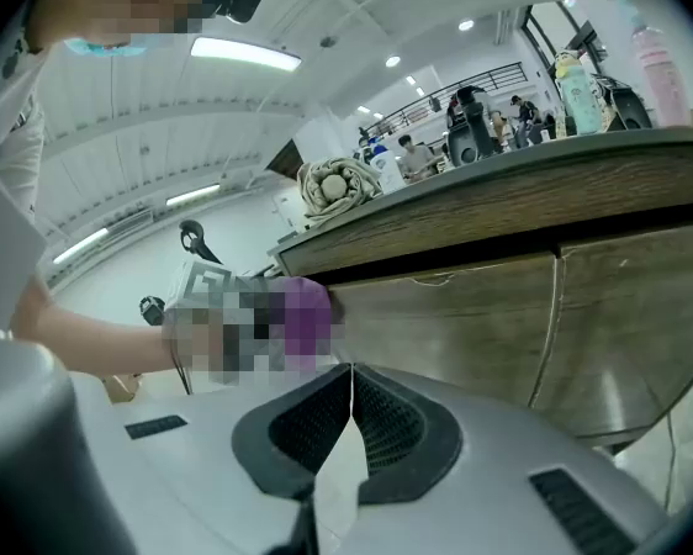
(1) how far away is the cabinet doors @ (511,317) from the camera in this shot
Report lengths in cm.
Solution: 16.1 centimeters
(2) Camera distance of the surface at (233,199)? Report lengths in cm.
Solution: 424.7 centimeters
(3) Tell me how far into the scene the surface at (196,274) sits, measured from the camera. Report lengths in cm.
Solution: 19.1 centimeters
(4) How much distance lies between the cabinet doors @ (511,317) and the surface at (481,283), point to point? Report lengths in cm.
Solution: 5.7 centimeters
